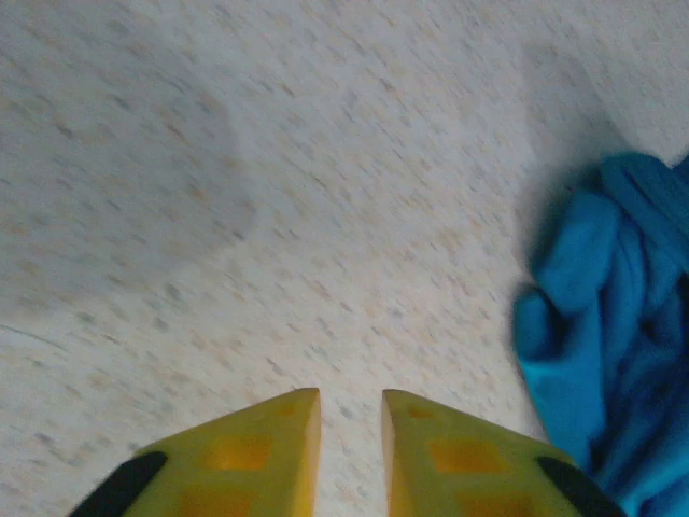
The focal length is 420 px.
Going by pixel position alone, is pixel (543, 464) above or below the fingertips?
below
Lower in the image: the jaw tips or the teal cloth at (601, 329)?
the jaw tips
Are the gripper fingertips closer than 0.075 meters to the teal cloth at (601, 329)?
no
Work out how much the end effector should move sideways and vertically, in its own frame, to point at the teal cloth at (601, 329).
right 0.113 meters and down 0.041 meters
